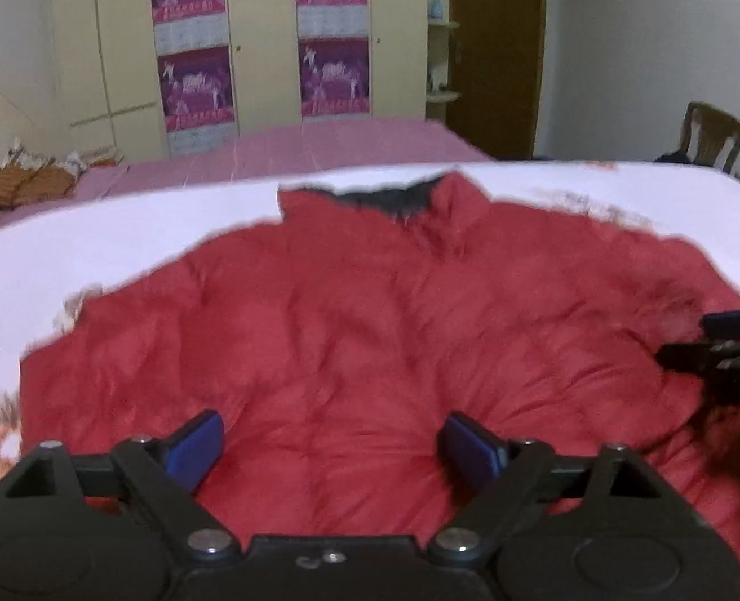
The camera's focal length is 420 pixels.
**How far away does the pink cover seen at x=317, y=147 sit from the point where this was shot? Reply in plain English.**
Maybe 58.8 inches.

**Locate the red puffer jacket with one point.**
x=373, y=333

